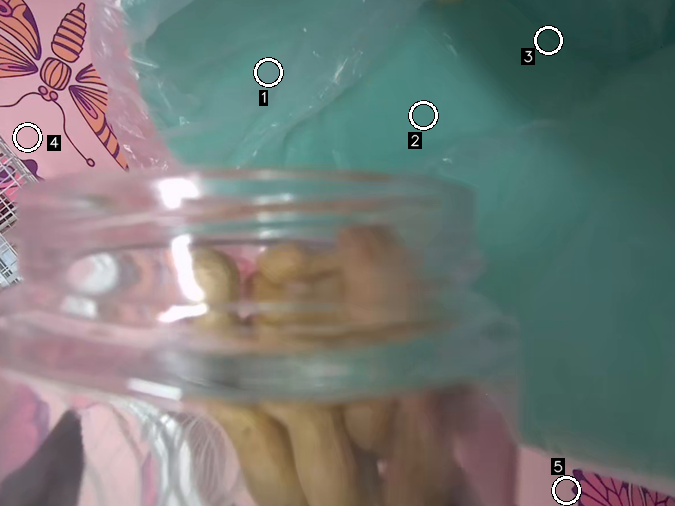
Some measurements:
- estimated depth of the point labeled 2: 24.4 centimetres
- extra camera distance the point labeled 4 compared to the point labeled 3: 6.9 centimetres
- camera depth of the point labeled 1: 20.2 centimetres
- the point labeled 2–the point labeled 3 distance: 11.4 centimetres
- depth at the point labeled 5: 55.0 centimetres
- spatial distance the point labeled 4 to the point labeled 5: 74.0 centimetres
